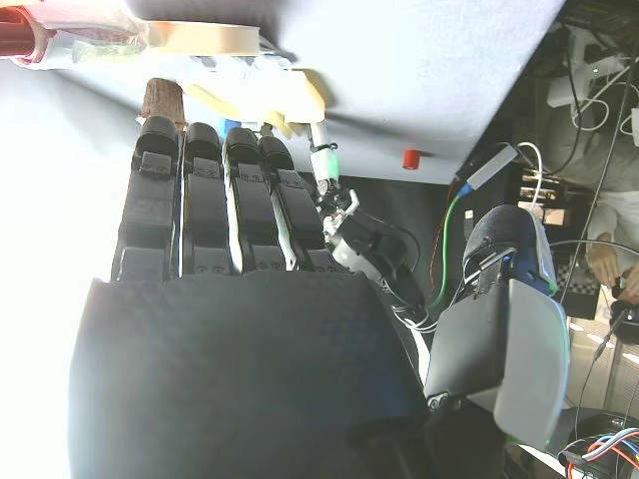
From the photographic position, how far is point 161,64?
432mm

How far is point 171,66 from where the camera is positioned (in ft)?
1.42

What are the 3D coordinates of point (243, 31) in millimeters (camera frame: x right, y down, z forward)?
(-66, -182, 282)

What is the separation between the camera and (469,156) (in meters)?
0.64

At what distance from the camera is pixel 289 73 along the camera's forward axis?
0.39 meters

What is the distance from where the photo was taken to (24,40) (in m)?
0.17

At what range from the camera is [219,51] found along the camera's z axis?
280mm

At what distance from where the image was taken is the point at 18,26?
0.16 metres

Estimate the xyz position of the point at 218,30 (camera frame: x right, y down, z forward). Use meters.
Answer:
(-0.086, -0.178, 0.274)

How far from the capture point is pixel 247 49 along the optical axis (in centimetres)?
28.9

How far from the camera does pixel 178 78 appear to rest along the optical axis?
464 mm

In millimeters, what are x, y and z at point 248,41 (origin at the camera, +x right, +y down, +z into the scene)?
(-63, -176, 287)
